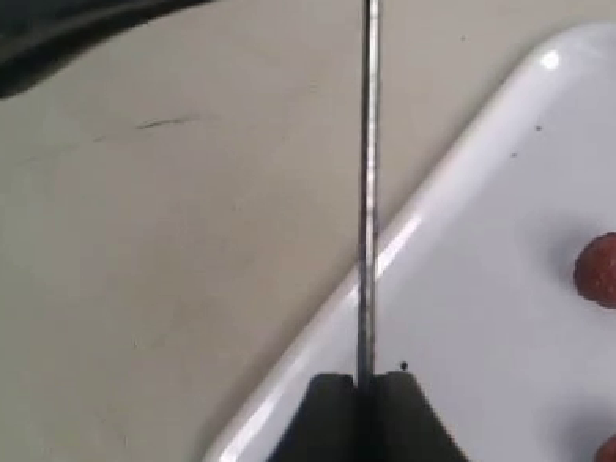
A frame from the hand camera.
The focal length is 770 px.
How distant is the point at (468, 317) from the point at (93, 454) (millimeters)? 188mm
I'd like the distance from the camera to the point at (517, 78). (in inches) 12in
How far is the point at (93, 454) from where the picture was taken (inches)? 14in
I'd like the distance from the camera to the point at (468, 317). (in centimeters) 28cm
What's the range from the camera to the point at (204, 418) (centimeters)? 33cm
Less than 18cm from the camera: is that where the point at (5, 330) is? no
